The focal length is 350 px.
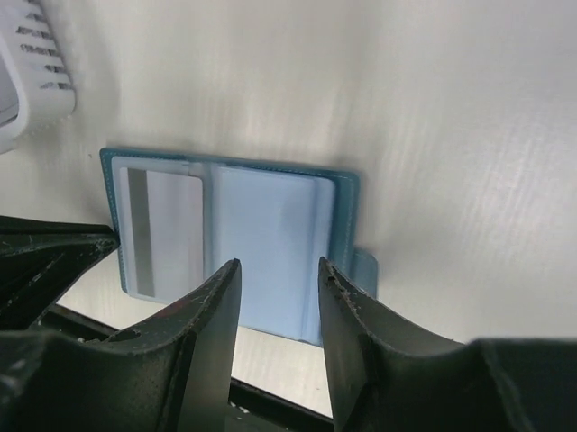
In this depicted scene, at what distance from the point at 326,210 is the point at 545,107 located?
0.105 m

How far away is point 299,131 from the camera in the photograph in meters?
0.182

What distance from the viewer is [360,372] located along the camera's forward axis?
6.8cm

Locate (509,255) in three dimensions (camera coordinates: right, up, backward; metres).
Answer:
(0.105, -0.017, -0.167)

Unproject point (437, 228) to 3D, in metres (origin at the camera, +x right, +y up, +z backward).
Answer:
(0.074, -0.005, -0.174)

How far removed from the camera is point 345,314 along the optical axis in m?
0.089

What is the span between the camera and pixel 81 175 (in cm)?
23.7

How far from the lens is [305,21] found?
0.544ft

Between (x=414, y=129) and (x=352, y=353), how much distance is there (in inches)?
4.83

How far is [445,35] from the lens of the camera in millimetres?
150

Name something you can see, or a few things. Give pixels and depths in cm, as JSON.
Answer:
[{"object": "pale desk", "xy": [433, 90], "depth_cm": 15.7}]

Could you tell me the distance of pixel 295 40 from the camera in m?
0.170

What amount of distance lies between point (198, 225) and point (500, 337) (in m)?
0.181

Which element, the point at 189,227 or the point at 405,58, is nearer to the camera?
the point at 405,58

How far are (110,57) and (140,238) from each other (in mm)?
112

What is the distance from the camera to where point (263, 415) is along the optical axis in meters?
0.246

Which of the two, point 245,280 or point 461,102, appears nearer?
point 461,102
